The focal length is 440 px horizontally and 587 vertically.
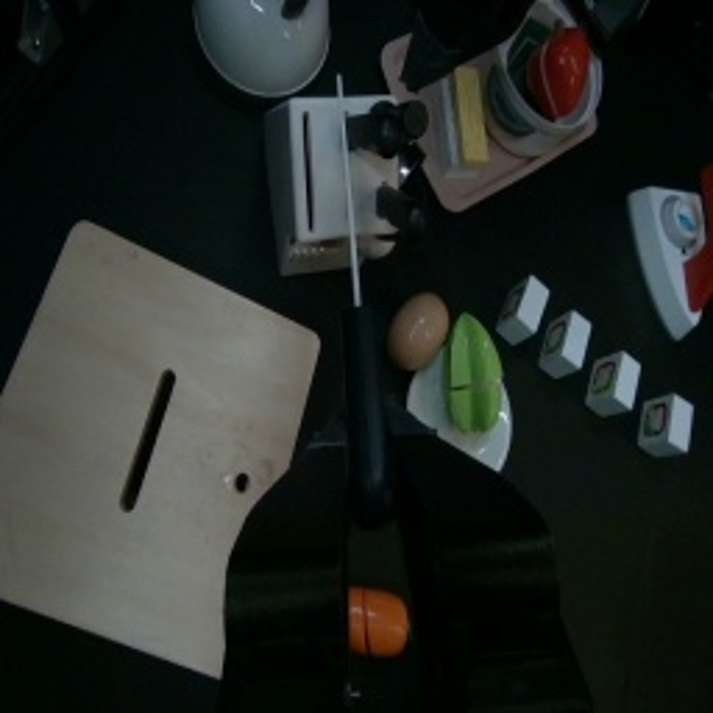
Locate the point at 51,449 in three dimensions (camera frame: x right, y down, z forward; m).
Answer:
(-0.159, 0.035, 0.224)

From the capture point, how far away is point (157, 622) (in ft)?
0.72

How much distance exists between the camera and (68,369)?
0.23 m

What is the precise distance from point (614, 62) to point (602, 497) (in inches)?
15.03

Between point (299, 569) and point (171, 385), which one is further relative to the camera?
point (171, 385)

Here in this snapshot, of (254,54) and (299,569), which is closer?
(299,569)

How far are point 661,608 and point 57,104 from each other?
0.64 m

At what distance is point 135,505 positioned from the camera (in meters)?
0.23

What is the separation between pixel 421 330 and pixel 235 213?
0.589 ft

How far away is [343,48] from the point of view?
0.43 metres

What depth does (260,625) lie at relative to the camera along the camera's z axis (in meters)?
0.07

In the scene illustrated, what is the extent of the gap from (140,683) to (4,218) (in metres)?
0.29

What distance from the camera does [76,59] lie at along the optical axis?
0.37m

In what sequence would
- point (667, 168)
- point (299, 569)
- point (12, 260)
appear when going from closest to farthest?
point (299, 569) → point (12, 260) → point (667, 168)

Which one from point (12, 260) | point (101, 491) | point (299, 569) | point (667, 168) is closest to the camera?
point (299, 569)

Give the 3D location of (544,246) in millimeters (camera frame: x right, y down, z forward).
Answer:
(191, -88, 446)

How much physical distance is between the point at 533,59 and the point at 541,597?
1.409 feet

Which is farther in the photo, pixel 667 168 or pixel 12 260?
pixel 667 168

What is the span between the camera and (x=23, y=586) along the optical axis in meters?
0.21

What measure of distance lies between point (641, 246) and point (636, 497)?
200mm

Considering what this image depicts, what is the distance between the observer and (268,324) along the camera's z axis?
26.1cm

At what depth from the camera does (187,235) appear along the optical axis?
370mm

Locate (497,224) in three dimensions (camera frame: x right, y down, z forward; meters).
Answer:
(0.140, -0.103, 0.438)
